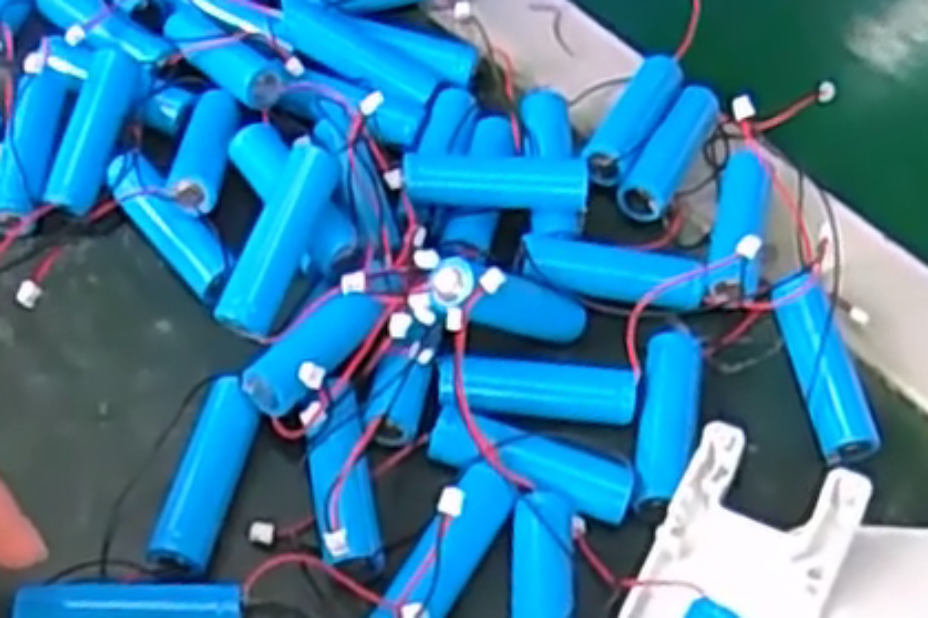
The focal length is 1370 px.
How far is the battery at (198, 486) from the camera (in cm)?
32.6
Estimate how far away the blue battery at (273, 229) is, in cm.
35.0
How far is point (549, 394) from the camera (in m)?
0.341
